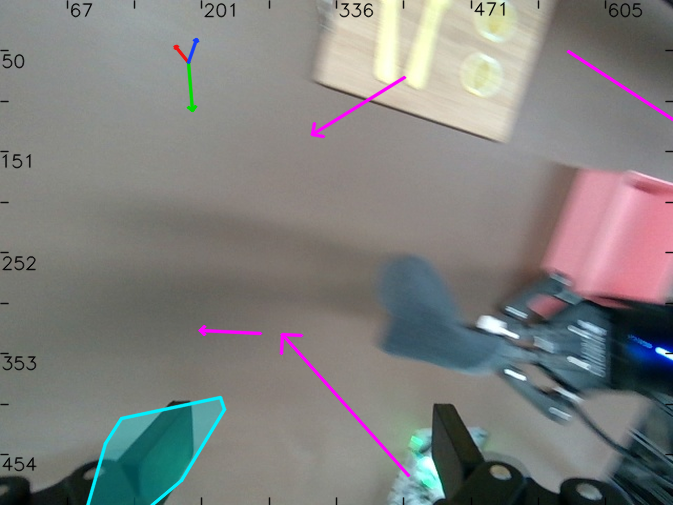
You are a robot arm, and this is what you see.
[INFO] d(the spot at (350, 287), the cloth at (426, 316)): 13.6 in.
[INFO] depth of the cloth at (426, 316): 14.6 in.
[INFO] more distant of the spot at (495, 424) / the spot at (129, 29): The spot at (495, 424).
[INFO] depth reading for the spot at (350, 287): 27.9 in.
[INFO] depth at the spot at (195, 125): 21.1 in.
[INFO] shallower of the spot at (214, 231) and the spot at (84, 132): The spot at (84, 132).
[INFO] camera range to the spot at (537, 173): 29.9 in.
